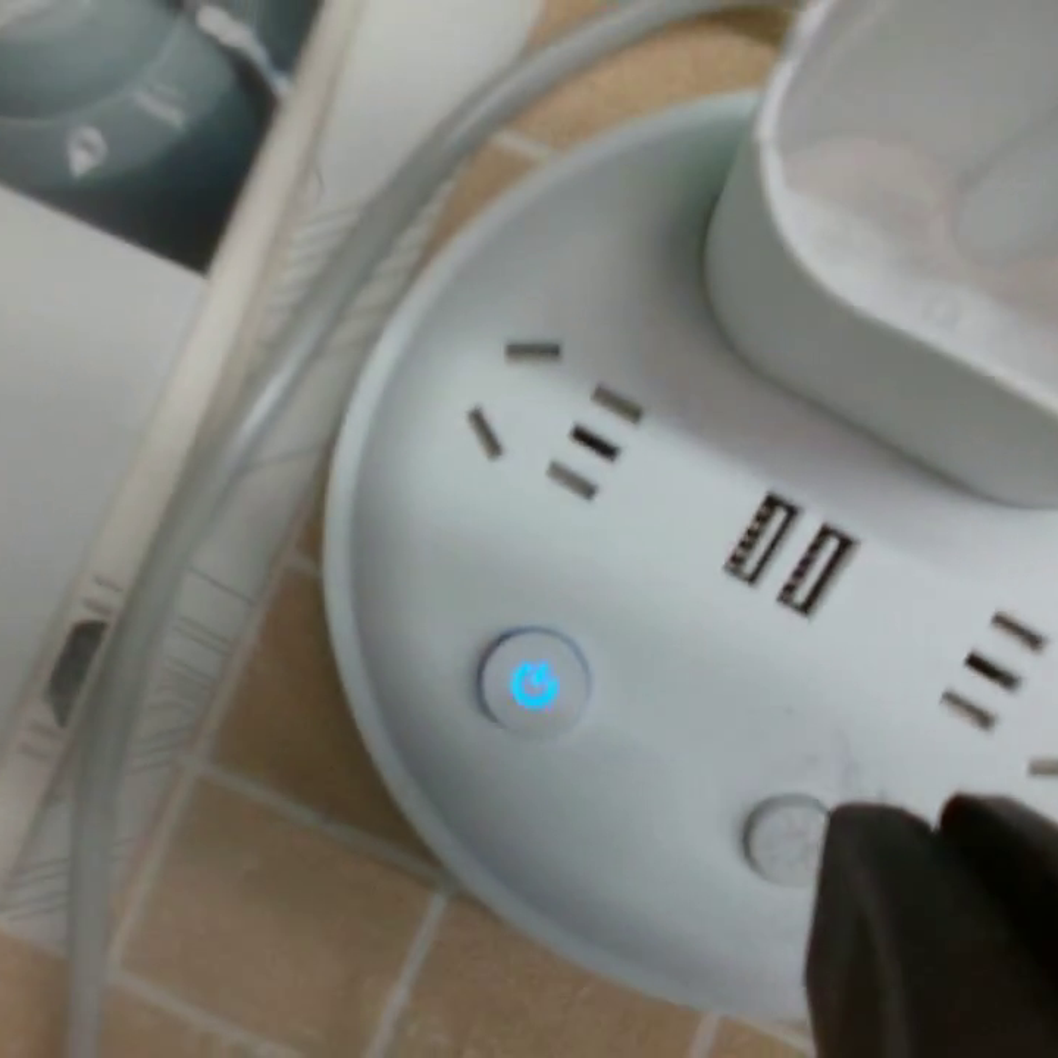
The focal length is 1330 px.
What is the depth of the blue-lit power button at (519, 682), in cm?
20.9
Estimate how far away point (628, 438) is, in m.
0.214
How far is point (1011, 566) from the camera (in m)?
0.209
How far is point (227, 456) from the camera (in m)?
0.219
